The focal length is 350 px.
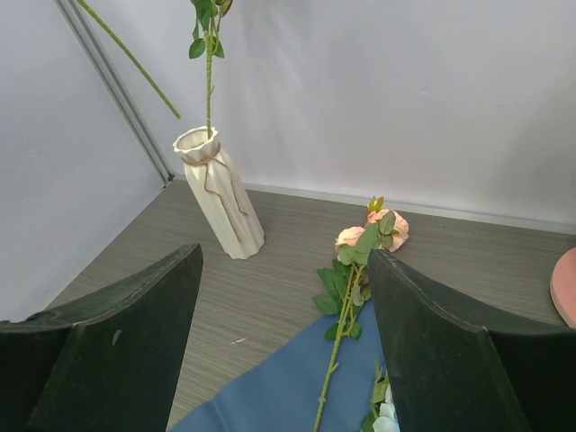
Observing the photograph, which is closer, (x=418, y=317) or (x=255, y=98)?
(x=418, y=317)

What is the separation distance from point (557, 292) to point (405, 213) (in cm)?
25.6

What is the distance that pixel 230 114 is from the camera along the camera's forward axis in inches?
28.60

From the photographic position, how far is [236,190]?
1.856 ft

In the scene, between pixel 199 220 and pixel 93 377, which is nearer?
pixel 93 377

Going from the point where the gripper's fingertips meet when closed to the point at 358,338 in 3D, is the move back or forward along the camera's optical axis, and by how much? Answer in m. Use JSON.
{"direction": "forward", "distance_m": 0.337}

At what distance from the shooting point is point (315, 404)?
0.438 meters

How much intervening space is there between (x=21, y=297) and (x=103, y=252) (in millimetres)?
171

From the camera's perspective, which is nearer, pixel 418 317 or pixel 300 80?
pixel 418 317

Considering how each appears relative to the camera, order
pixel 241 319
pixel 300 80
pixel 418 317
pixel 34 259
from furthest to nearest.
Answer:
1. pixel 34 259
2. pixel 300 80
3. pixel 241 319
4. pixel 418 317

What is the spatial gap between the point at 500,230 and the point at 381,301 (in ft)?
1.730

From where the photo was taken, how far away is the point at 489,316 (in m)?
0.077

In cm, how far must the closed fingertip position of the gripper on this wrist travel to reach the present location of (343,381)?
36.5

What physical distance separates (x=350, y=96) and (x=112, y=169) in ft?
1.940

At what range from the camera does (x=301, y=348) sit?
497 mm

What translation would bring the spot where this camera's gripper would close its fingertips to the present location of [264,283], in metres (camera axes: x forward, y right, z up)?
(0.449, -0.040, -0.098)

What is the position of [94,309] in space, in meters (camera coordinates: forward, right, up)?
(0.081, -0.045, -0.022)

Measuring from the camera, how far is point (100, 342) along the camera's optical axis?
0.073 meters

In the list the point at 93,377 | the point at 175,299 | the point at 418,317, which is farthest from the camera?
the point at 175,299

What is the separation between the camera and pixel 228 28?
595mm

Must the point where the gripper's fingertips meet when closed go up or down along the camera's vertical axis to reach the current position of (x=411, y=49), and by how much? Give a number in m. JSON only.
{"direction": "up", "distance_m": 0.249}

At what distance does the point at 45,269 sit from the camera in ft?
2.422

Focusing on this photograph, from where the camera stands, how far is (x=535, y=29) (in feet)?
1.349

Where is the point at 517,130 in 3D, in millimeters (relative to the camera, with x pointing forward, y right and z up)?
(495, 323, 121)

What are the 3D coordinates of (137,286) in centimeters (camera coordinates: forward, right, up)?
(9.8, -4.2, -2.0)

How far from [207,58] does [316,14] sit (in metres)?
0.174

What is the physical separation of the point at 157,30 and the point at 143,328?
71.6cm
